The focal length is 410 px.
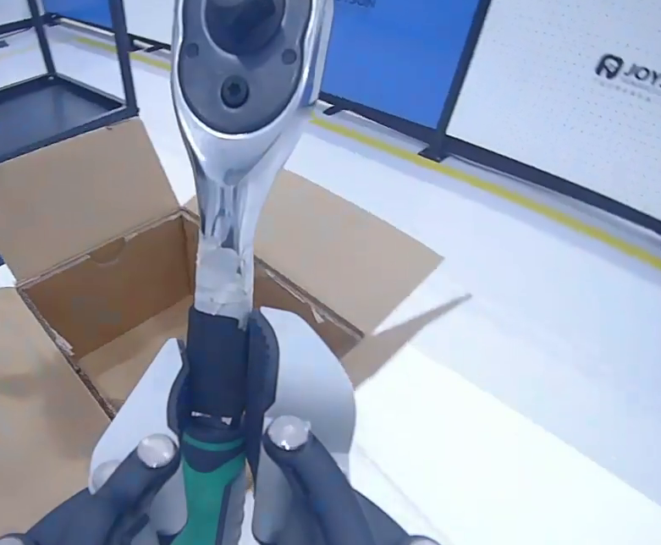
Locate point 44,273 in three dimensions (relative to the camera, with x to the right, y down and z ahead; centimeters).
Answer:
(-31.7, 0.1, 40.1)

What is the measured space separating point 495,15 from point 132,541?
233.4cm

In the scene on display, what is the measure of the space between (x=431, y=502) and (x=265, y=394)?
435 millimetres

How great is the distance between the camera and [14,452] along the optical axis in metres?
0.24

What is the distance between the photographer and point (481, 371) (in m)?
1.39

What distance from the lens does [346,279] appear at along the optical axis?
45.0 centimetres

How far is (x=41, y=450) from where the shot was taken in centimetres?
24.5

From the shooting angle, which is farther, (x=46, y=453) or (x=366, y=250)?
(x=366, y=250)

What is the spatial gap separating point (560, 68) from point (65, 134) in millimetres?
2001

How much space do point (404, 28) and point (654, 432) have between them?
1.92 meters

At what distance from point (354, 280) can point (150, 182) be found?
28.5 cm

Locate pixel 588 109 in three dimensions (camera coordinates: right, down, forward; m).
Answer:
(1.081, -0.679, 2.011)

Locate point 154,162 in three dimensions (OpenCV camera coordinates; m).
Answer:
(-0.225, -0.140, 0.504)

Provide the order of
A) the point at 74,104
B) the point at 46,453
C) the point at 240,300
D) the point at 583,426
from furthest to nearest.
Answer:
the point at 583,426
the point at 74,104
the point at 46,453
the point at 240,300

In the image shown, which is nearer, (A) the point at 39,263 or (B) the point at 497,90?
(A) the point at 39,263

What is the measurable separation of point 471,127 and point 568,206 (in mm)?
599

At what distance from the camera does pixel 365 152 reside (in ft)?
7.54

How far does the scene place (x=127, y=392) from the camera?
47.3 centimetres

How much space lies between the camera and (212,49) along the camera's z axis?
0.302 feet

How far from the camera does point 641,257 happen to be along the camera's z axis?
2047 mm

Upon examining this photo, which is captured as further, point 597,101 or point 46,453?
point 597,101

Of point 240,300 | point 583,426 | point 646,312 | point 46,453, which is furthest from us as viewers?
point 646,312

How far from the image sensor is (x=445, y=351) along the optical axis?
1.42m
